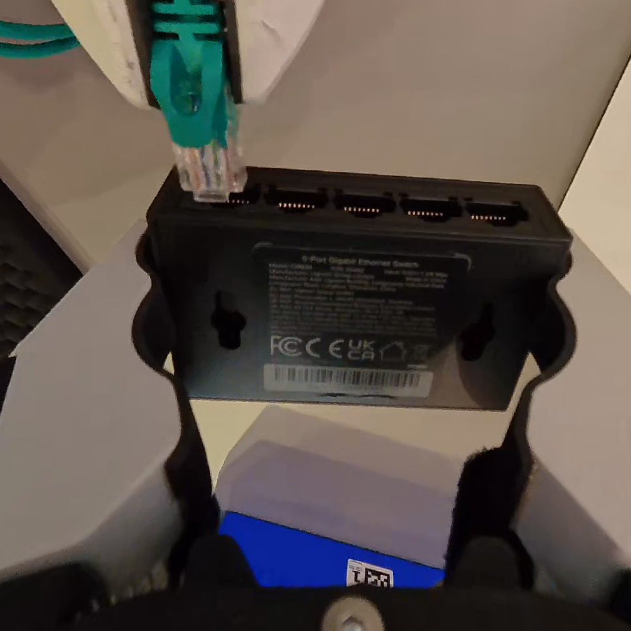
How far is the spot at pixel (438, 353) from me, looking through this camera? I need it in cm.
approximately 11.9 centimeters
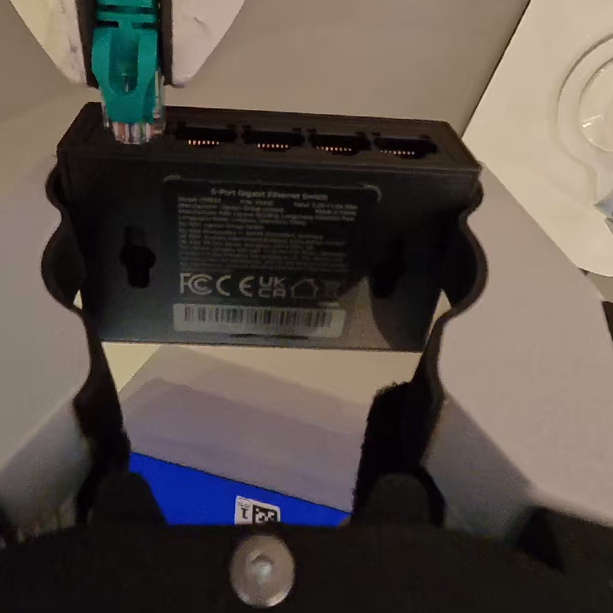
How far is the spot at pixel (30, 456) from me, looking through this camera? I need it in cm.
approximately 6.5 centimeters
